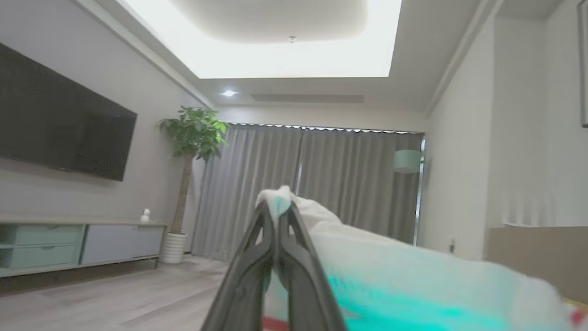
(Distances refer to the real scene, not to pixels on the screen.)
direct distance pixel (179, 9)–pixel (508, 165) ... 288 centimeters.
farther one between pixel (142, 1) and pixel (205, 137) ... Pixel (205, 137).
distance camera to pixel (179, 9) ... 264 centimeters.
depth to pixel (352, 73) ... 302 centimeters.
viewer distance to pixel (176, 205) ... 342 centimeters.
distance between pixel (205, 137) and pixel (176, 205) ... 96 centimeters.
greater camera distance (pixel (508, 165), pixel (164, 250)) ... Pixel (164, 250).
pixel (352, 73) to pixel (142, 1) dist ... 212 centimeters.
